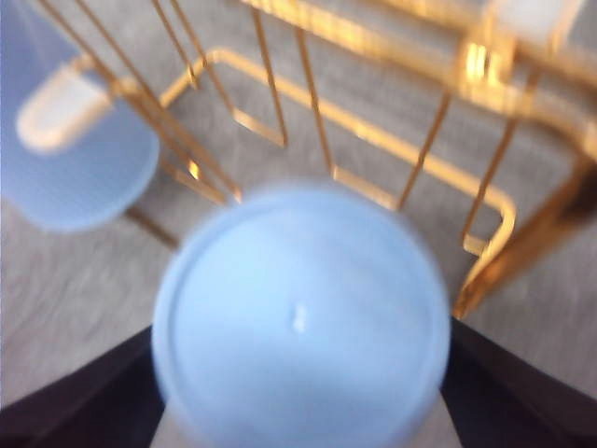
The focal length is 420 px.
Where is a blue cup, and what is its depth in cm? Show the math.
Position in the image: (301, 336)
Edges: (154, 316), (448, 316)
Span in the image = 448 - 154 = 294 px
Real span ~ 5.9 cm
Depth = focal length * real span / span in the image = 420 * 5.9 / 294 = 8.4 cm
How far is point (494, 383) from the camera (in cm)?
8.8
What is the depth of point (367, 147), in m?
0.256
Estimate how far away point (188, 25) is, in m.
0.300
